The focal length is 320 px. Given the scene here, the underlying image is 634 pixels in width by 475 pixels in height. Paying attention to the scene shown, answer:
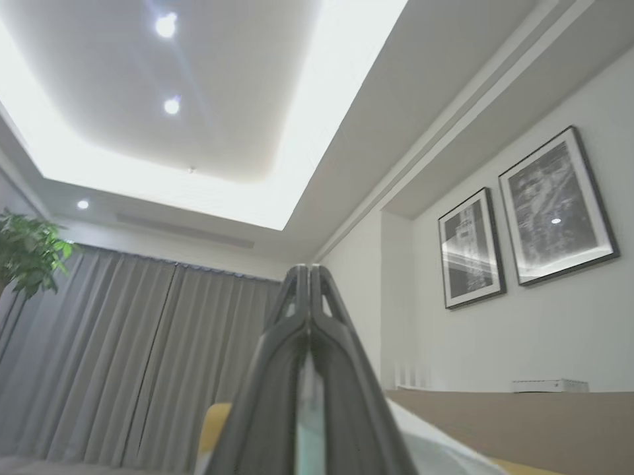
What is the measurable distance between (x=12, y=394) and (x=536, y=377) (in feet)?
13.091

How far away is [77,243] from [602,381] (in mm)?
4264

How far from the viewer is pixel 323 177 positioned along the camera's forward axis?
2612 millimetres

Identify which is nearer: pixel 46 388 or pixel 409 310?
pixel 409 310

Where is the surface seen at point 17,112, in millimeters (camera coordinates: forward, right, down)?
(2238, -2194, -923)

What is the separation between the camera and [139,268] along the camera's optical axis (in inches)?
138.24

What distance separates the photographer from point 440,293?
199.2cm

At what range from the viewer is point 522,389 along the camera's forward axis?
3.500 feet

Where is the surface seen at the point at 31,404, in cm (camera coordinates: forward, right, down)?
(267.6, -259.9, 151.6)

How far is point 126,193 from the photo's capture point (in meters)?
2.981

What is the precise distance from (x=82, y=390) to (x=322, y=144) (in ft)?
10.306

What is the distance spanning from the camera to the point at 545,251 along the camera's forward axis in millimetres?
1382

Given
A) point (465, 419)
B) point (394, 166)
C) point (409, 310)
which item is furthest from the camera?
point (394, 166)

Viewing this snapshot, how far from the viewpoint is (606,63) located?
135.7cm

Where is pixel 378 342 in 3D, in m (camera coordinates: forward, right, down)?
(2.028, 0.389, 0.668)

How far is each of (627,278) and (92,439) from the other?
3.925 metres

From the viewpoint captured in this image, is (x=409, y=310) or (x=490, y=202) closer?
(x=490, y=202)

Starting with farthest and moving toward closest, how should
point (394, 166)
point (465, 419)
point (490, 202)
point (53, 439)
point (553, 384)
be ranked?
point (53, 439), point (394, 166), point (490, 202), point (465, 419), point (553, 384)

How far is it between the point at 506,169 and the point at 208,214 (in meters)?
2.618

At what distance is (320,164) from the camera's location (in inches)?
97.44

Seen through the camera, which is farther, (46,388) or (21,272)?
(46,388)

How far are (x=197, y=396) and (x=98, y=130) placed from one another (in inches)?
103.00

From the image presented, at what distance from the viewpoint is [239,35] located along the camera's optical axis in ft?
5.688
